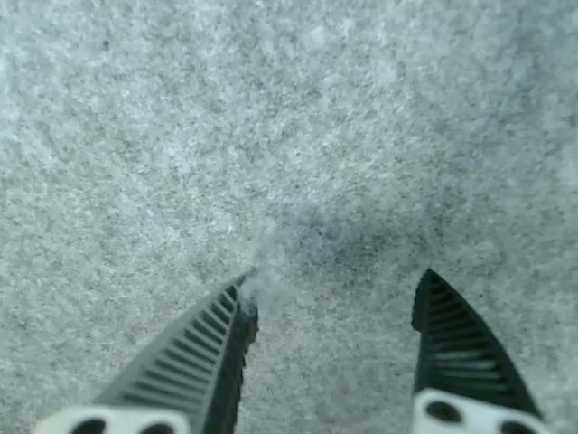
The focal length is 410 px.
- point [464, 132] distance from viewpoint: 12.5 centimetres
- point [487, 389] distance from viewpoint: 7.8 centimetres
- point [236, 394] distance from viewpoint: 9.4 centimetres
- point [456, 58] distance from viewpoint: 11.5 centimetres
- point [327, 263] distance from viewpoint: 15.2 centimetres
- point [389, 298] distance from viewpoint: 15.9 centimetres
